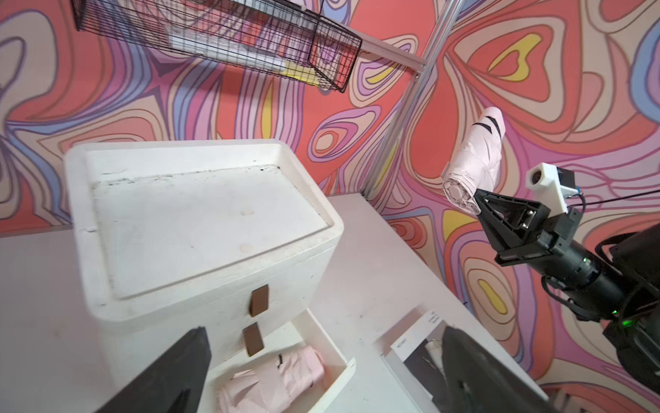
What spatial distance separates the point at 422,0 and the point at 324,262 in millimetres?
691

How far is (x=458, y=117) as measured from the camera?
2.339 feet

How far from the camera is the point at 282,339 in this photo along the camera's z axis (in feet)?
1.490

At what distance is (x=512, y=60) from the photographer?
0.604 m

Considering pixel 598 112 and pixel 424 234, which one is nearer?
pixel 598 112

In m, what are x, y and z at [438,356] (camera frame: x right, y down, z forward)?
(0.210, 0.274, 0.495)

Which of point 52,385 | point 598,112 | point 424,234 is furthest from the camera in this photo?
point 424,234

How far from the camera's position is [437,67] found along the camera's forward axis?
747mm

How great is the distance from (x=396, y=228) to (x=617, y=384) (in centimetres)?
58.7

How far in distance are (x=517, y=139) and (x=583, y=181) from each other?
0.494 feet

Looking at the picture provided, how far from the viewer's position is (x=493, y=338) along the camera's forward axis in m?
0.638

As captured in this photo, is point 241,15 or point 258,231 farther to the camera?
point 241,15

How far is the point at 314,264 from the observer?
339 millimetres

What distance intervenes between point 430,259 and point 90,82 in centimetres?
91.8

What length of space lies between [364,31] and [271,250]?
0.578m

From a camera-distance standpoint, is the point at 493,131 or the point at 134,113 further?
the point at 134,113

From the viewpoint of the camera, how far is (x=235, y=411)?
1.068ft

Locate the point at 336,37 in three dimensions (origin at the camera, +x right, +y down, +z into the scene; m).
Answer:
(0.014, -0.363, 0.568)

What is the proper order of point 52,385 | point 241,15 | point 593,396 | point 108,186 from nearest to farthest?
point 108,186 → point 52,385 → point 241,15 → point 593,396

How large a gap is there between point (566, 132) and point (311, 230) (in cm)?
59.7

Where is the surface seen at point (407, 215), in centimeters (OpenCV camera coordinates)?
(27.2, 2.8, 88.4)

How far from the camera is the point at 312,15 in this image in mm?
473

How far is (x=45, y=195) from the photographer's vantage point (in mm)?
449
